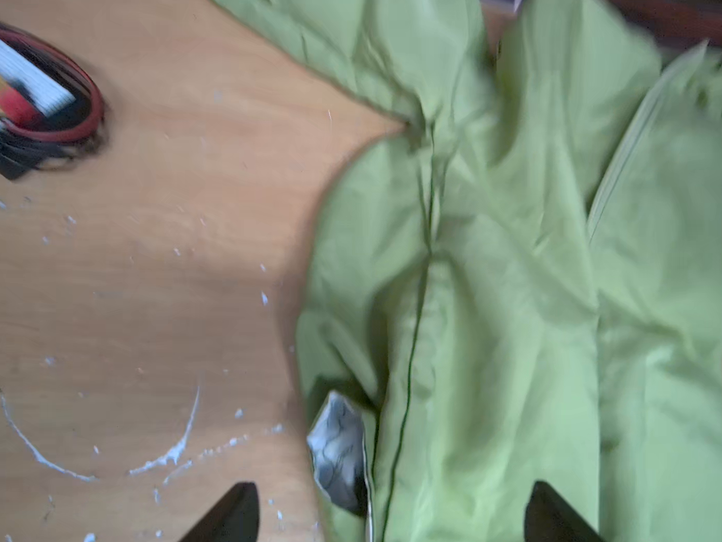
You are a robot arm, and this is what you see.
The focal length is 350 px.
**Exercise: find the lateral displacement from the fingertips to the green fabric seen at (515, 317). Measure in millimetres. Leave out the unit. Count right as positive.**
77

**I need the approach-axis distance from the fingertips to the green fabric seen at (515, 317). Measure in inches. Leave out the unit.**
4.6

